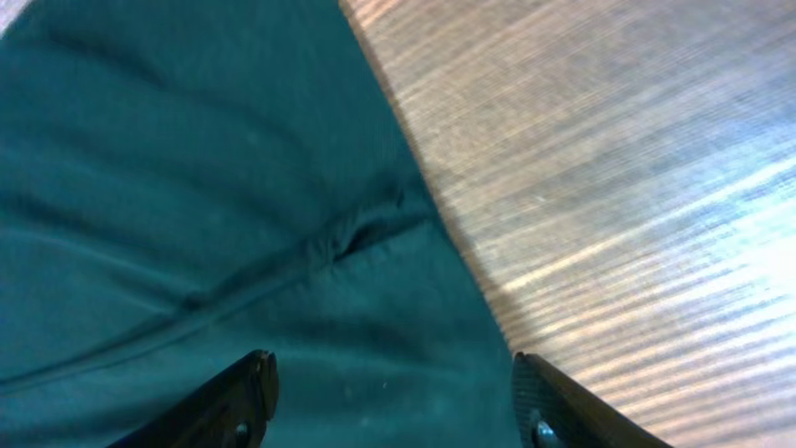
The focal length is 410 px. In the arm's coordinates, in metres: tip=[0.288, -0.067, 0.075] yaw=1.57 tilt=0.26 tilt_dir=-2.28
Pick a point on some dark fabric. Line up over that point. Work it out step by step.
Dark fabric: pixel (225, 230)
Going straight down, the gripper lands at: (434, 252)
Error right in the image ≈ -0.101 m
Error up in the image ≈ 0.004 m
Image right, in the arm's axes = (cos(yaw), sin(yaw)) = (cos(1.57), sin(1.57)) = (0.001, 1.000)
Image up, in the arm's axes = (-sin(yaw), cos(yaw)) = (-1.000, 0.001)
Move = error right × image right + error up × image up = -0.101 × (0.001, 1.000) + 0.004 × (-1.000, 0.001) = (-0.004, -0.101) m
Goal = tip + move = (0.288, -0.067) + (-0.004, -0.101) = (0.284, -0.168) m
Length of the move = √((-0.004)² + (-0.101)²) = 0.101 m
Already lined up (within 0.02 m)? 0.101 ≥ 0.02, so no
